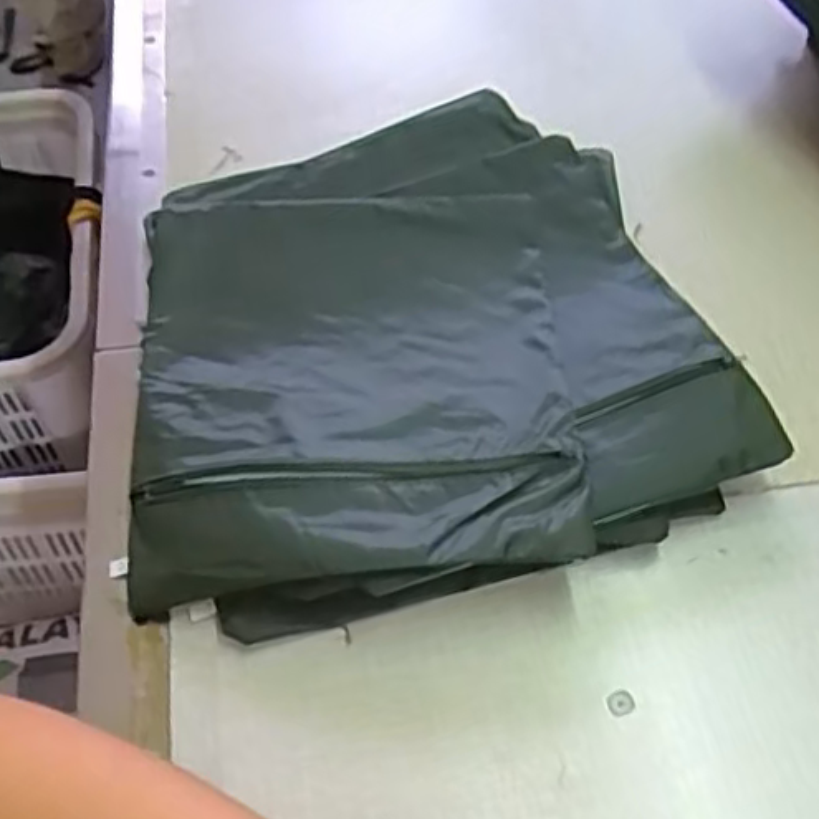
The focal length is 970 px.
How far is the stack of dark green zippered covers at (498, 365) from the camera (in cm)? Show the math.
Endpoints: (126, 594), (779, 418)
Physical size ≈ 44.2 cm
Apparent size = √((779 − 126)² + (594 − 418)²) = 676 px
Depth = focal length × physical size / apparent size = 970 × 44.2 / 676 = 63.4 cm
